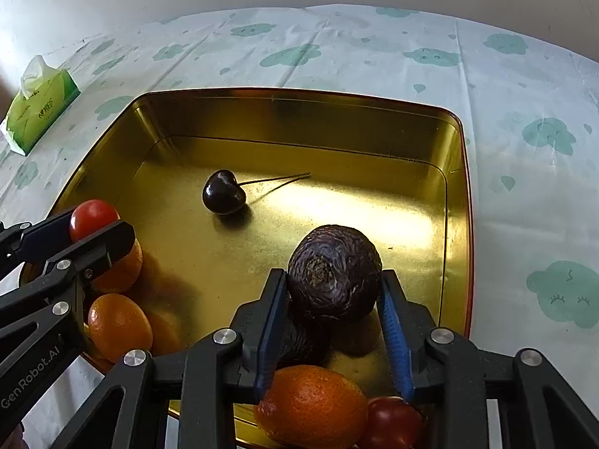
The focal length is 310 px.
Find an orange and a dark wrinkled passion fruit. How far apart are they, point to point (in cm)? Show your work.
Orange: pixel (312, 409), depth ≈ 8.1 cm
Dark wrinkled passion fruit: pixel (334, 267), depth ≈ 10.5 cm
Offset in the image plane ≈ 4.4 cm
Depth offset = 10.5 − 8.1 = 2.4 cm
Distance = √(offset in the image plane² + depth offset²) = √(4.4² + 2.4²) = 5.0 cm
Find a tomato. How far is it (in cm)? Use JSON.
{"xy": [395, 422], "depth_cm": 9.2}
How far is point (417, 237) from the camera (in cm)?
17.1
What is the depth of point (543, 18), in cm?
37.5
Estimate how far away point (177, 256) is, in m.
0.172
